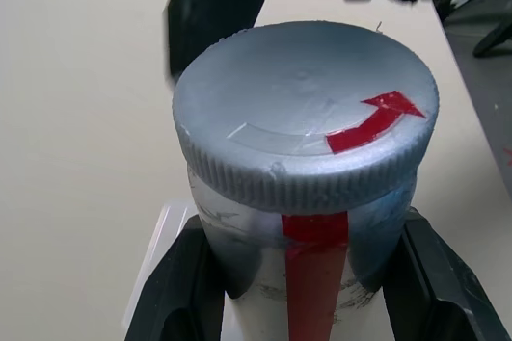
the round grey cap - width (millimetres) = 48
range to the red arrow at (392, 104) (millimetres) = 69
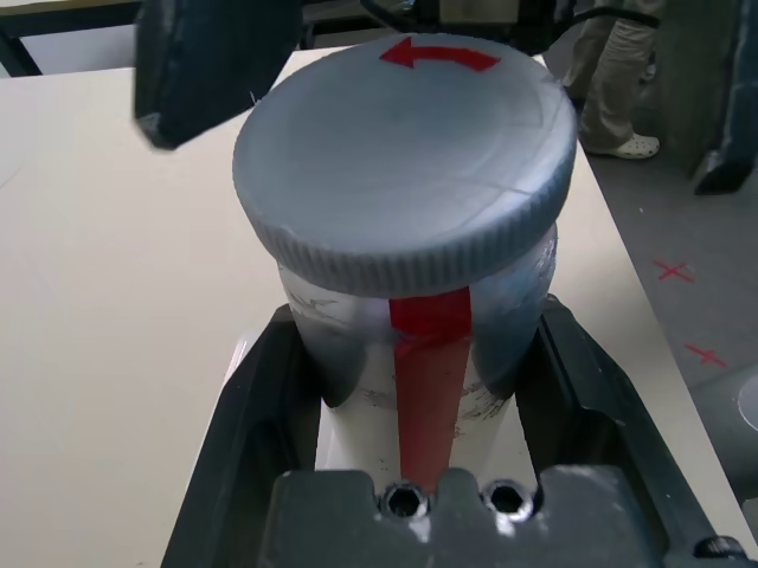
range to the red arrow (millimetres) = 91
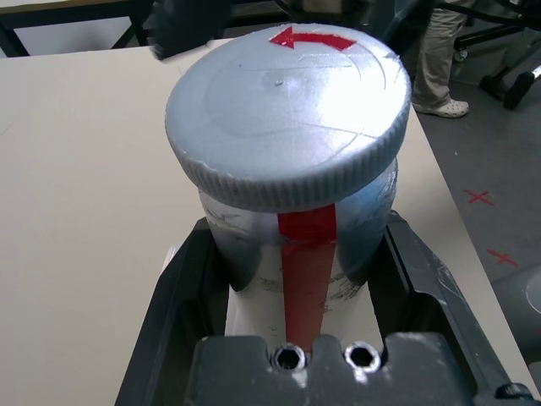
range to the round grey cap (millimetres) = 66
